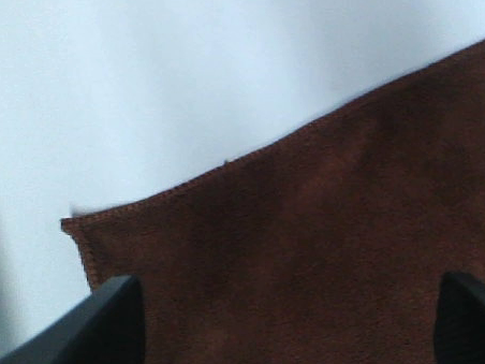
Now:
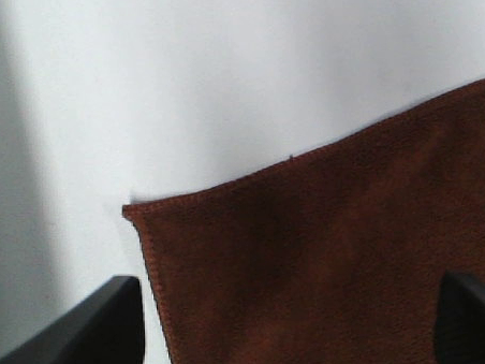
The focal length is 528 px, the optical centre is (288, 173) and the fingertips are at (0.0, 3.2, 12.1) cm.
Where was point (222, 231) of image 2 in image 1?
[161, 240]
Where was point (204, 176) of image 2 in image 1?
[141, 186]
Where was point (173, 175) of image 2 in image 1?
[111, 187]
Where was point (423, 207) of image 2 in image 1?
[357, 204]
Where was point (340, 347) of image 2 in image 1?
[285, 349]
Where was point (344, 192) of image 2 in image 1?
[279, 194]
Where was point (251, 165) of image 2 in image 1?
[187, 173]
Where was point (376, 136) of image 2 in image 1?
[306, 137]
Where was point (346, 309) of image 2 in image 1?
[288, 311]
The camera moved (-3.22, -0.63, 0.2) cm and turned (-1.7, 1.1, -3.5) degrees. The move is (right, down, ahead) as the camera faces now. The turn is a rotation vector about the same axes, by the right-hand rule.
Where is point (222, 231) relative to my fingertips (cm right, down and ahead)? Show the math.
Match in image 1: (161, 240)
Lens distortion: small
Corrected for the turn = (161, 240) rotated by (1.7, -1.1, 3.5) degrees = (147, 216)
Disparity in x = 147 - 222 = -75 px
Pixels from centre = 147 - 288 = -141 px
Depth = (focal length · move right - pixels from centre · move ahead) / disparity = (528 · (-3.22) - (-141) · 0.2) / (-75) = (-1700.16 - (-28.2)) / (-75) = -1671.96 / (-75) = 22.3 cm
Right of the camera = (x - centre x) · depth / focal length = (222 - 288) · 22.3 / 528 = -2.8 cm
Down from the camera = (y - centre y) · depth / focal length = (231 - 173) · 22.3 / 528 = 2.4 cm
From the fingertips = (right, down, depth) - fingertips = (-2.8, 2.4, 22.3) - (0.0, 3.2, 12.1) = (-2.8, -0.8, 10.2) cm
Between the fingers? no
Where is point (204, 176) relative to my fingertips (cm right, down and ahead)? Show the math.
Match in image 1: (141, 186)
Lens distortion: small
Corrected for the turn = (141, 186) rotated by (1.7, -1.1, 3.5) degrees = (130, 161)
Disparity in x = 130 - 204 = -74 px
Pixels from centre = 130 - 288 = -158 px
Depth = (focal length · move right - pixels from centre · move ahead) / disparity = (528 · (-3.22) - (-158) · 0.2) / (-74) = (-1700.16 - (-31.6)) / (-74) = -1668.56 / (-74) = 22.5 cm
Right of the camera = (x - centre x) · depth / focal length = (204 - 288) · 22.5 / 528 = -3.6 cm
Down from the camera = (y - centre y) · depth / focal length = (176 - 173) · 22.5 / 528 = 0.1 cm
From the fingertips = (right, down, depth) - fingertips = (-3.6, 0.1, 22.5) - (0.0, 3.2, 12.1) = (-3.6, -3.1, 10.4) cm
Between the fingers? no
